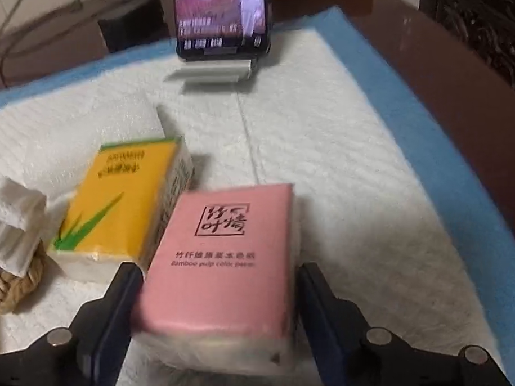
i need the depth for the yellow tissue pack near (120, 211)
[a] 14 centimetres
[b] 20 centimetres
a
